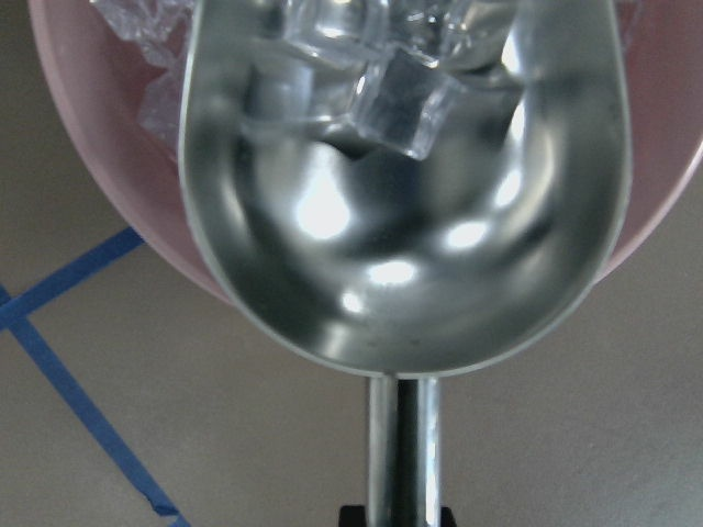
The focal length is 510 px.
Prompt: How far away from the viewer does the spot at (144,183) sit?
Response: Depth: 15.4 cm.

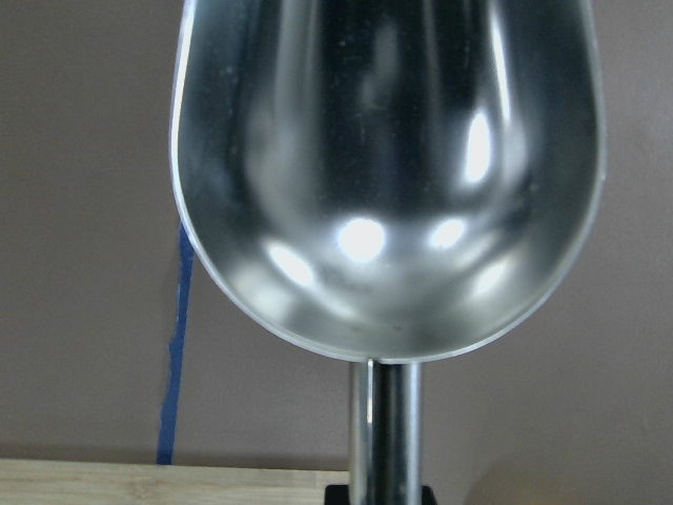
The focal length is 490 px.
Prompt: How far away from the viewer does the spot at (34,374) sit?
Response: Depth: 29.2 cm.

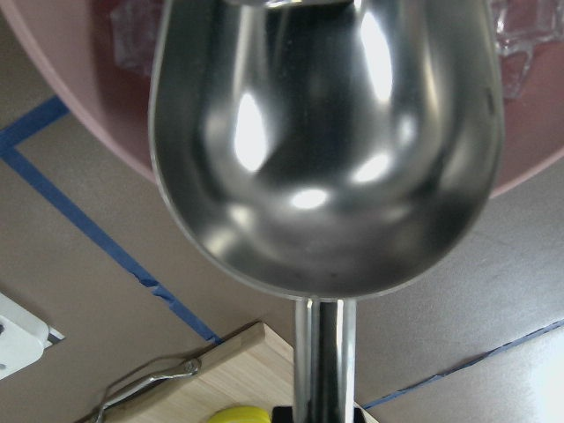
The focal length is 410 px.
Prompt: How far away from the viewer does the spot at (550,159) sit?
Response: Depth: 14.8 cm.

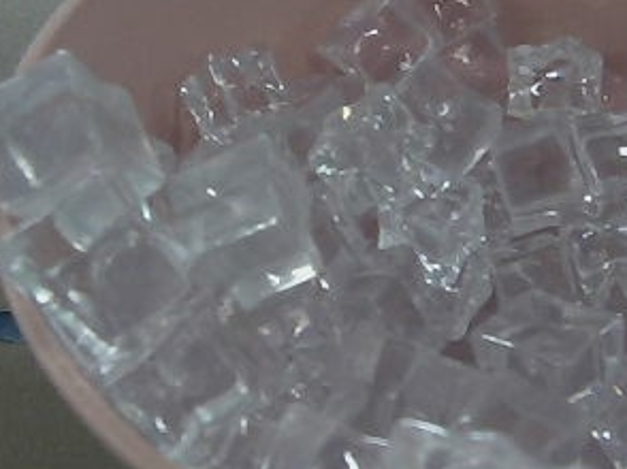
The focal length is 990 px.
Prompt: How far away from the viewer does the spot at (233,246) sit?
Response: Depth: 17.7 cm.

